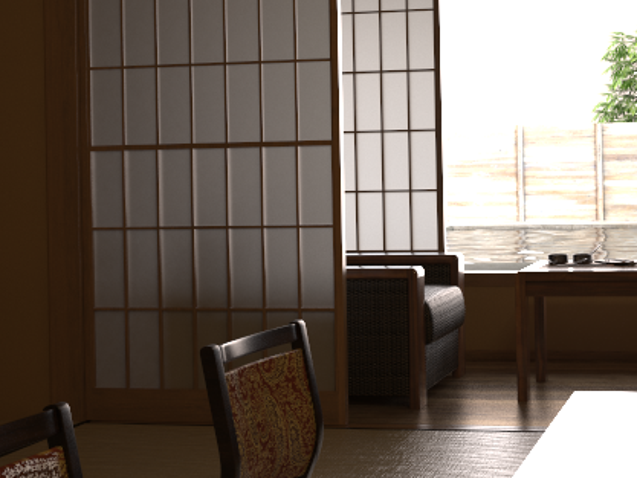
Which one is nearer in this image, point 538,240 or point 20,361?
point 20,361

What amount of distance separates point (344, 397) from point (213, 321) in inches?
130

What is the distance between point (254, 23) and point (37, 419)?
745 centimetres

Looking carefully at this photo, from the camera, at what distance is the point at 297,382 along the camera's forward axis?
3230 mm

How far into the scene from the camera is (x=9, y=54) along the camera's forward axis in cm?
514

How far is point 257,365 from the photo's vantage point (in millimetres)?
3103

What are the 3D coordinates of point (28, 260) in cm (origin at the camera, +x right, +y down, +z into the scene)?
(-106, 7, 516)

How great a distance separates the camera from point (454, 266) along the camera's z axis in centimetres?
579

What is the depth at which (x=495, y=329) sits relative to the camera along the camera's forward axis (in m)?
6.34

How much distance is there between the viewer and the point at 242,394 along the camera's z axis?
299 centimetres

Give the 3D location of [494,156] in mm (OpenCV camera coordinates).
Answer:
(1624, -760, 12426)

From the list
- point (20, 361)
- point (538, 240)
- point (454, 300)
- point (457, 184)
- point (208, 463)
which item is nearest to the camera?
point (208, 463)

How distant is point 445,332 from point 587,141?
282 inches

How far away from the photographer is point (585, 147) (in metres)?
12.2

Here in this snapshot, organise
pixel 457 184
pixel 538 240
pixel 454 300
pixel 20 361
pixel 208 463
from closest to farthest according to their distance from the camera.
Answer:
pixel 208 463
pixel 20 361
pixel 454 300
pixel 538 240
pixel 457 184

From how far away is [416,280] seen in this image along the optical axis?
16.6ft

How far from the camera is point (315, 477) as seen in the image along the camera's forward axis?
407cm

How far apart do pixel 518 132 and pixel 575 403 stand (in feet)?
30.8

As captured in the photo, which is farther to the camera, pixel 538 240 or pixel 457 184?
pixel 457 184

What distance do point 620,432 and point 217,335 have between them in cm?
541

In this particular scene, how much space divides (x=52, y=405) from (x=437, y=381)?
3.33 m

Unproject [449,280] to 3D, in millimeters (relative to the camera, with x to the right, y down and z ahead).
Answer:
(564, 177, 5802)
